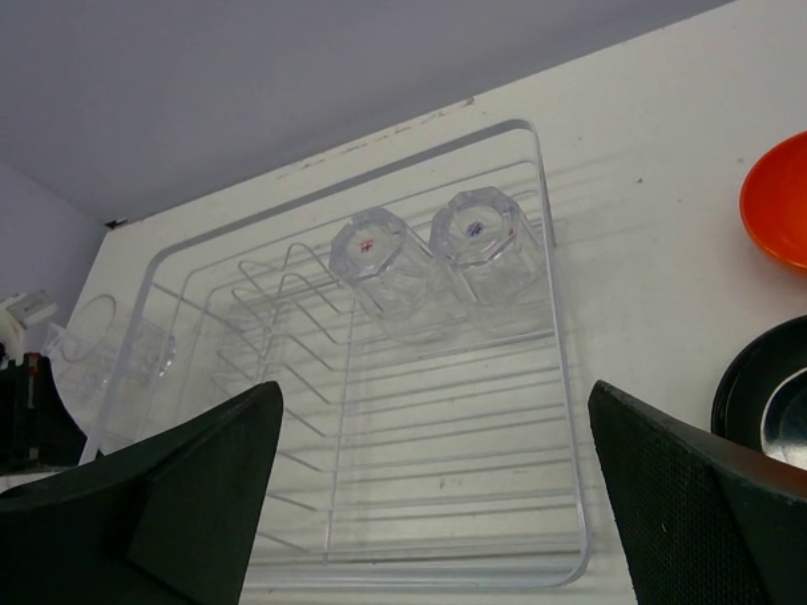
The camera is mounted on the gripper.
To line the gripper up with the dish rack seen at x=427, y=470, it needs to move 5 mm left.
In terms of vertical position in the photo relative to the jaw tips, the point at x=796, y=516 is further down.
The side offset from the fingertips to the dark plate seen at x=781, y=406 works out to 205 mm right.
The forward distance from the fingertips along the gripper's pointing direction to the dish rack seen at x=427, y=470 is 90 mm.
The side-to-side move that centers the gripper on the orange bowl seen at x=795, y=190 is 240 mm right.
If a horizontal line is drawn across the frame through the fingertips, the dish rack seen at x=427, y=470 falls below it.
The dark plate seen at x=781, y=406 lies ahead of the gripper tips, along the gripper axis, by 76 mm.
